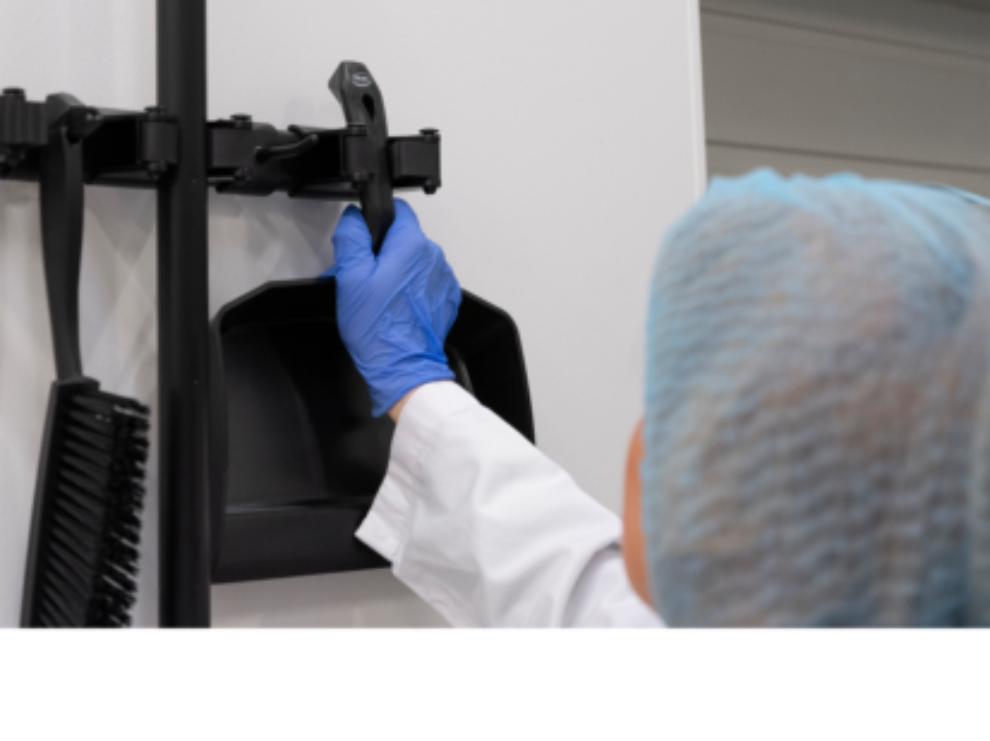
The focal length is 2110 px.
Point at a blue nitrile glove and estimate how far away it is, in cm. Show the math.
Position in the image: (394, 305)
Edges: (396, 202), (406, 394)
Apparent size = √((406 - 396)² + (394 - 202)²) = 192 px
Physical size ≈ 12.4 cm
Depth = focal length · physical size / apparent size = 2110 · 12.4 / 192 = 136.3 cm
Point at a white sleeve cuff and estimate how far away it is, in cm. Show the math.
Position in the image: (411, 464)
Edges: (375, 550), (444, 384)
Apparent size = √((444 - 375)² + (550 - 384)²) = 180 px
Physical size ≈ 11.6 cm
Depth = focal length · physical size / apparent size = 2110 · 11.6 / 180 = 136.0 cm
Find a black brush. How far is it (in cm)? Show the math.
Position in the image: (80, 430)
Edges: (65, 94), (89, 631)
Apparent size = √((89 - 65)² + (631 - 94)²) = 538 px
Physical size ≈ 31.2 cm
Depth = focal length · physical size / apparent size = 2110 · 31.2 / 538 = 122.4 cm
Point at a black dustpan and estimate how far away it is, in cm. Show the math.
Position in the image: (322, 401)
Edges: (255, 579), (379, 94)
Apparent size = √((379 - 255)² + (579 - 94)²) = 501 px
Physical size ≈ 32.6 cm
Depth = focal length · physical size / apparent size = 2110 · 32.6 / 501 = 137.3 cm
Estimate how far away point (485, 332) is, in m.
1.458
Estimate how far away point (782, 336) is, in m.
1.039
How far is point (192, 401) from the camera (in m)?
1.257
